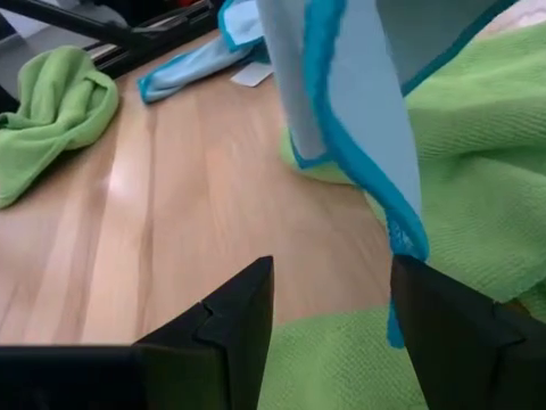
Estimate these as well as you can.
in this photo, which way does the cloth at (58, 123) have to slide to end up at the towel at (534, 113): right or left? Right
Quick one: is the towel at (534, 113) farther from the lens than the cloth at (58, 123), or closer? Closer
